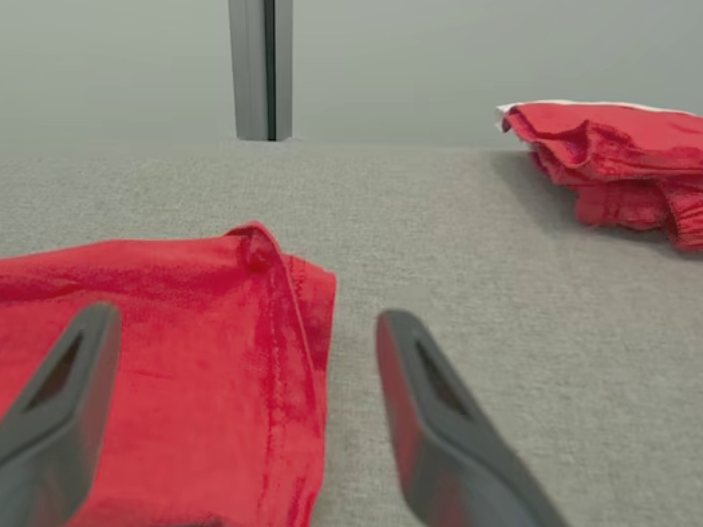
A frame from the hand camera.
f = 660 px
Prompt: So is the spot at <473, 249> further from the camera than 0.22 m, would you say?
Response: yes

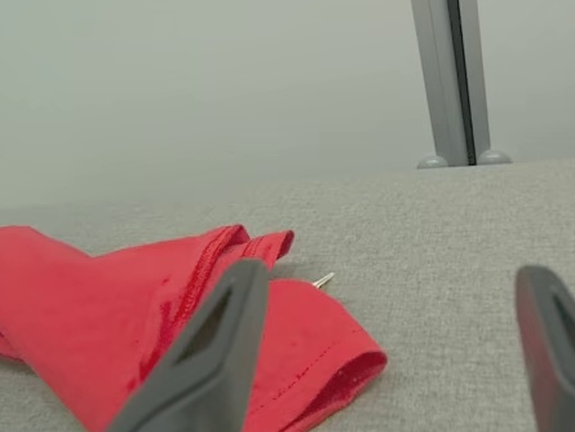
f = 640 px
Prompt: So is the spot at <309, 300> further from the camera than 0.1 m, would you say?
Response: yes

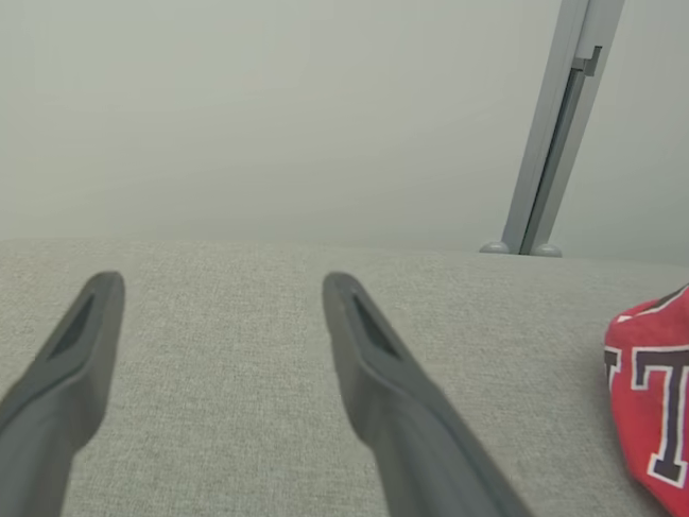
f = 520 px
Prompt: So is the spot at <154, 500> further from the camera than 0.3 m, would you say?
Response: no

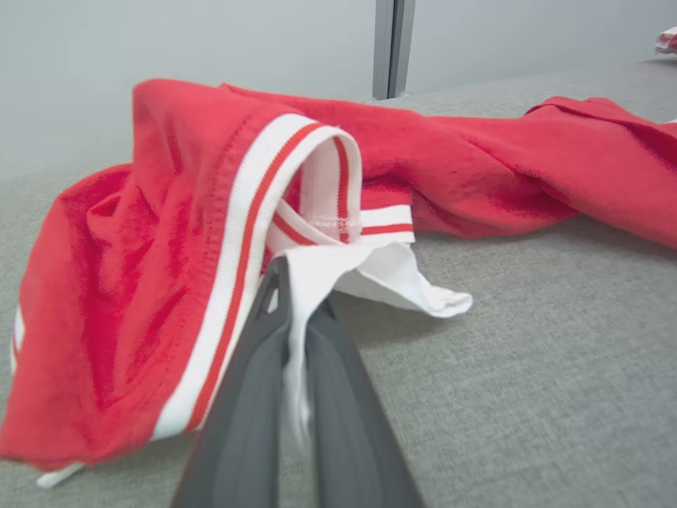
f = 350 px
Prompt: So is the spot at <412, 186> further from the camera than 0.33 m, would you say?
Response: no

